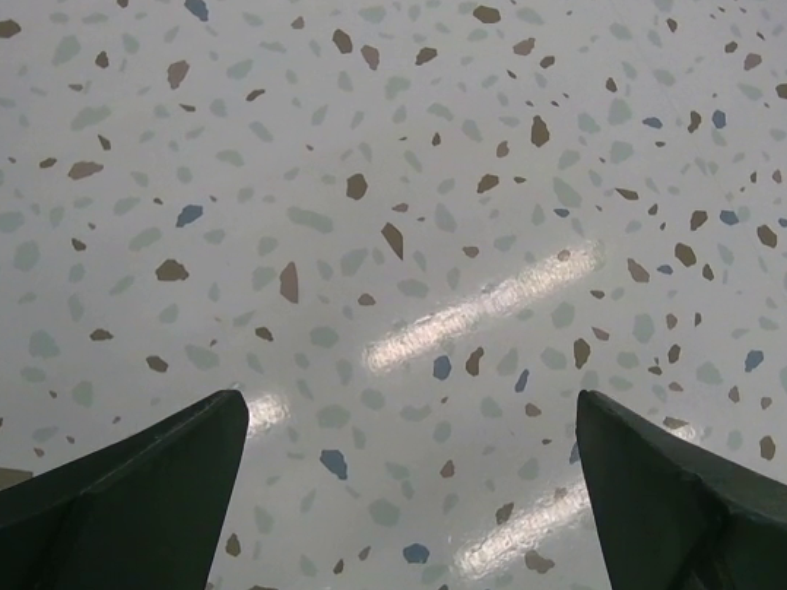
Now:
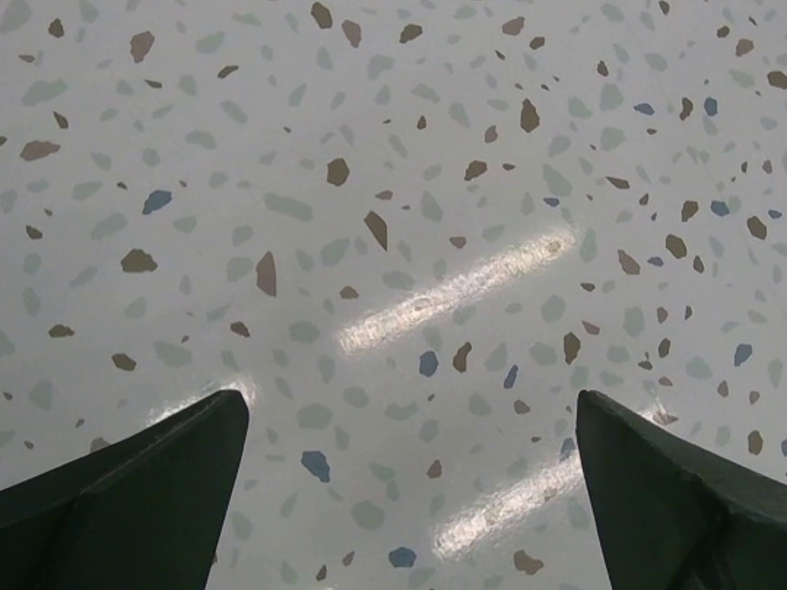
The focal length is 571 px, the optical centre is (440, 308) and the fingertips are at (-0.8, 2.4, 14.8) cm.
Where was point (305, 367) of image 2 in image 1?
[325, 370]
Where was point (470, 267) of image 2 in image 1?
[483, 276]
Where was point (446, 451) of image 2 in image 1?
[458, 452]
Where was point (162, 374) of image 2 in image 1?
[192, 375]
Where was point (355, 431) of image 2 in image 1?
[372, 431]
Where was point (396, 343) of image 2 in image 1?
[411, 348]
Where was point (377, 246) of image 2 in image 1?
[393, 255]
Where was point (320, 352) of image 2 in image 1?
[339, 356]
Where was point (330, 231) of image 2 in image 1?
[349, 242]
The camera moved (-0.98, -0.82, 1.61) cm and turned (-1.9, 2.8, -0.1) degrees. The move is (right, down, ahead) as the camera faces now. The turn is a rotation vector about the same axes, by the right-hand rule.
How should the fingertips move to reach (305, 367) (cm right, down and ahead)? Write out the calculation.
In image 1: (325, 370)
Lens distortion: small
Corrected for the turn = (325, 370) rotated by (1.9, -2.8, 0.1) degrees = (296, 351)
Disparity in y = 351 - 367 = -16 px
Pixels from centre = 351 - 308 = 43 px
Depth = (focal length * move down - pixels from centre * move ahead) / disparity = (571 * (-0.82) - 43 * 1.61) / (-16) = (-468.22 - 69.23) / (-16) = -537.45 / (-16) = 33.6 cm
Right of the camera = (x - centre x) * depth / focal length = (305 - 440) * 33.6 / 571 = -7.9 cm
Down from the camera = (y - centre y) * depth / focal length = (367 - 308) * 33.6 / 571 = 3.5 cm
From the fingertips = (right, down, depth) - fingertips = (-7.9, 3.5, 33.6) - (-0.8, 2.4, 14.8) = (-7.1, 1.1, 18.8) cm
If I closed now, would that point be between the fingertips? no
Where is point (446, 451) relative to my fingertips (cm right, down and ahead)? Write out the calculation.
In image 1: (458, 452)
Lens distortion: small
Corrected for the turn = (458, 452) rotated by (1.9, -2.8, 0.1) degrees = (430, 432)
Disparity in y = 432 - 451 = -19 px
Pixels from centre = 432 - 308 = 124 px
Depth = (focal length * move down - pixels from centre * move ahead) / disparity = (571 * (-0.82) - 124 * 1.61) / (-19) = (-468.22 - 199.64) / (-19) = -667.86 / (-19) = 35.2 cm
Right of the camera = (x - centre x) * depth / focal length = (446 - 440) * 35.2 / 571 = 0.4 cm
Down from the camera = (y - centre y) * depth / focal length = (451 - 308) * 35.2 / 571 = 8.8 cm
From the fingertips = (right, down, depth) - fingertips = (0.4, 8.8, 35.2) - (-0.8, 2.4, 14.8) = (1.2, 6.4, 20.4) cm
If I closed now, would that point be between the fingertips? no
